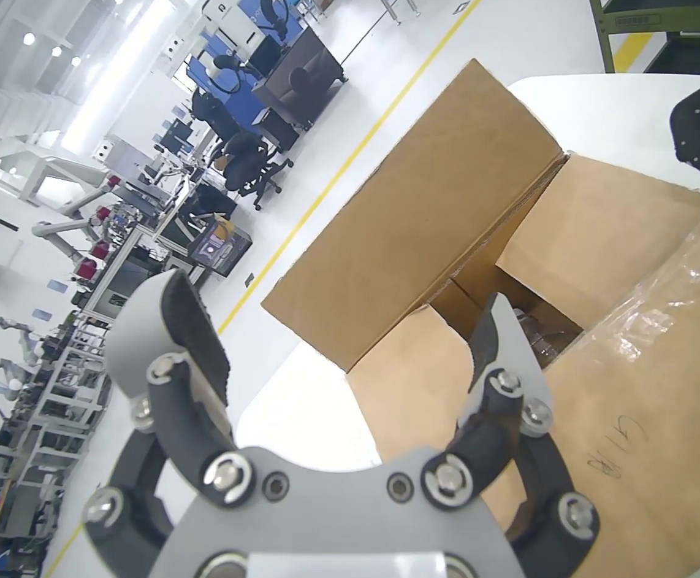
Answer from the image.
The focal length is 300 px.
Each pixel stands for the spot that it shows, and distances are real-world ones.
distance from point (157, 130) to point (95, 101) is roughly 3.9 ft
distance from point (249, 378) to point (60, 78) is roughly 20.5 ft
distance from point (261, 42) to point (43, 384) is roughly 16.2 ft
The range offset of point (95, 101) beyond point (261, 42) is 4.9 ft.
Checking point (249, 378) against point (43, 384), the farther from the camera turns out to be point (43, 384).
